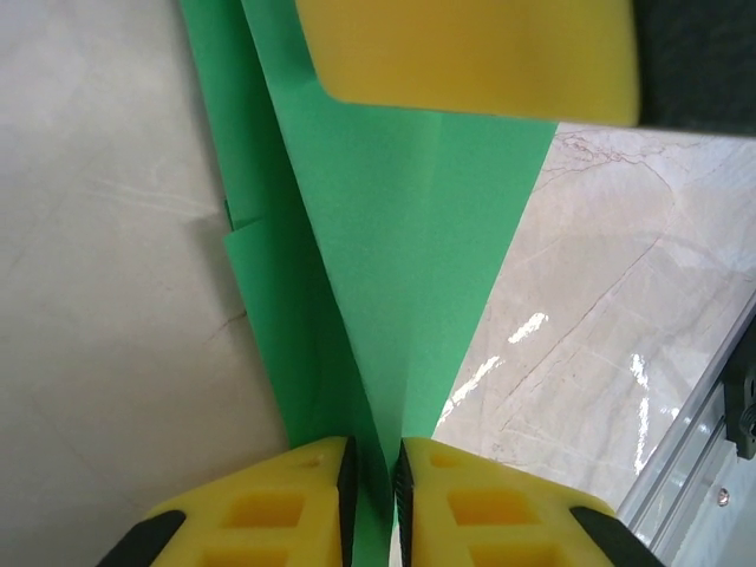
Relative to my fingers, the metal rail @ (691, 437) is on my right.
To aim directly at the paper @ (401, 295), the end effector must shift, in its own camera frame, up.
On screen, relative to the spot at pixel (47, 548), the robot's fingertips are higher.
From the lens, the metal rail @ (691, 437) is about 9 in away.
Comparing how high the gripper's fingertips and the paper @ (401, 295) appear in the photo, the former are lower.
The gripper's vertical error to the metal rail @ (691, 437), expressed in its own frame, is 4 in down.
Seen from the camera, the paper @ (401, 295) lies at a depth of 4 in.
